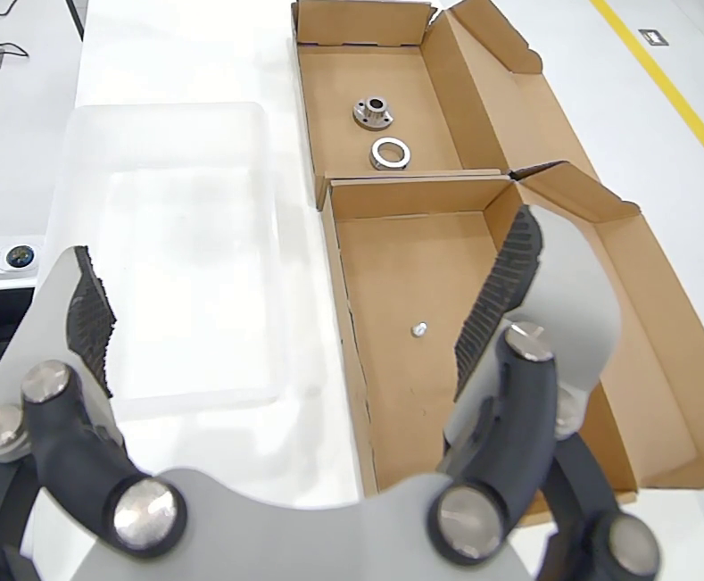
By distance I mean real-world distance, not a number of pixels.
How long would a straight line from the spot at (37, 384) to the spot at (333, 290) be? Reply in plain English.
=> That's roughly 386 millimetres.
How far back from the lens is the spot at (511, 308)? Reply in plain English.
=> Estimated at 87 millimetres.
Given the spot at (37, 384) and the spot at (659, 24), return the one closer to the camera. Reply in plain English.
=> The spot at (37, 384) is in front.
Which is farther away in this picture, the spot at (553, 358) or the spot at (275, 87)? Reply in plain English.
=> The spot at (275, 87) is further away.
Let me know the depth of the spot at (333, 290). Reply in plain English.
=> Maybe 459 millimetres.
